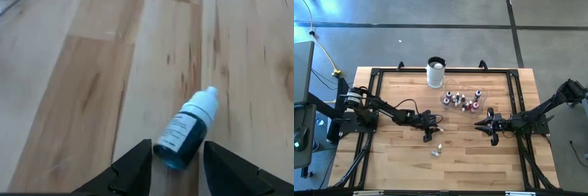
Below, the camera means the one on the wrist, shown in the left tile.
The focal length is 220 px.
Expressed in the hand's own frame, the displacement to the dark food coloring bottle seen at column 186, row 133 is 2 millimeters to the right, 12 millimeters up and 4 millimeters back.
